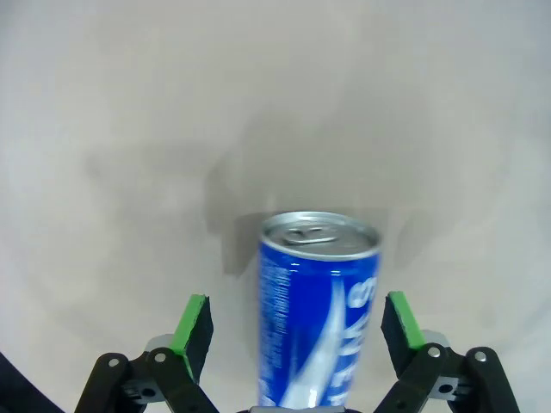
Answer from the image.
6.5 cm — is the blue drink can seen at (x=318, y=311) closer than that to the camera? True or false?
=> False
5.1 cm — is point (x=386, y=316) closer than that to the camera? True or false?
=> False
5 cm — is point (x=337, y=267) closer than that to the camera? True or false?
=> False
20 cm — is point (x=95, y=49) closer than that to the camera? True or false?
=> True
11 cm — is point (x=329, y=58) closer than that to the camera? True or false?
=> False
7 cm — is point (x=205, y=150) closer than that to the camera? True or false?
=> False
